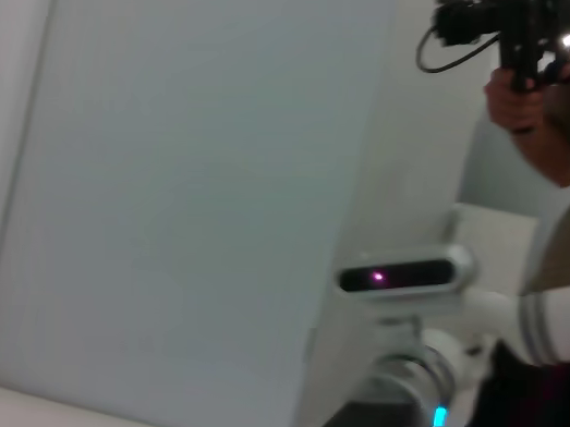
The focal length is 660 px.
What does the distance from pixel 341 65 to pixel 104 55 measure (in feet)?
0.89

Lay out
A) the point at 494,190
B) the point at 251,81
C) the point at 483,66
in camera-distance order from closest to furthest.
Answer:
1. the point at 251,81
2. the point at 483,66
3. the point at 494,190

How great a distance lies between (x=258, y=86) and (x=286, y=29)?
6.9 centimetres

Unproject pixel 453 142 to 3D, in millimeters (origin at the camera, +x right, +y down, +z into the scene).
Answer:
(435, -185, 1740)

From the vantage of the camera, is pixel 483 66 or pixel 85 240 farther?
pixel 483 66

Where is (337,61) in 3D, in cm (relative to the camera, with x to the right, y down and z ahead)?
(5.8, -17.0, 74.4)

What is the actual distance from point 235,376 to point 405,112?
1122 millimetres

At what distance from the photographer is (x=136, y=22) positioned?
2.476 feet

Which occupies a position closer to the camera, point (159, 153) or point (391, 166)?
point (159, 153)

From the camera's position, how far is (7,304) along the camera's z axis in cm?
78.1

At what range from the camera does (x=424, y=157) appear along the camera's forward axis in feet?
5.69

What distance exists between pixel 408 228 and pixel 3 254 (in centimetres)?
117.0

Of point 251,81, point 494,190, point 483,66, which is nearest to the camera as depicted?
point 251,81

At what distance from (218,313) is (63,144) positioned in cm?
26.7

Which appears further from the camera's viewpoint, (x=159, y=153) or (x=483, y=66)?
(x=483, y=66)

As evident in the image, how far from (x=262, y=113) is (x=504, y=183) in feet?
6.05

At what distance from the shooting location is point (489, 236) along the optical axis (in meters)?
1.99

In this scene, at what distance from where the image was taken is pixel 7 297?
2.560ft

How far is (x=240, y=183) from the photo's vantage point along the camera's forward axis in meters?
0.76

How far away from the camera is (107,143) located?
76.4 centimetres

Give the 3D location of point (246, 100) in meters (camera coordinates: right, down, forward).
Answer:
(-0.043, -0.129, 0.754)

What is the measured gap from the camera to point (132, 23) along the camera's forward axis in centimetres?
75.5

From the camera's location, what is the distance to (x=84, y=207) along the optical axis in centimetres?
77.1
